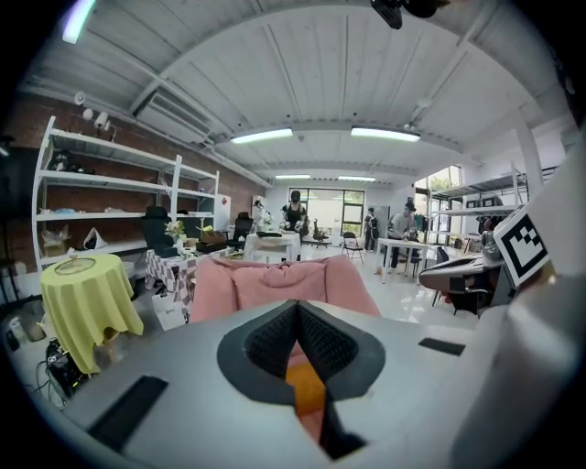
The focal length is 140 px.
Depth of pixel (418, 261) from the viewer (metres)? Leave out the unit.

2.31

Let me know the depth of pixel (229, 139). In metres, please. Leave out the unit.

2.46

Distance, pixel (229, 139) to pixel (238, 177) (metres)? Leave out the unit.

1.71

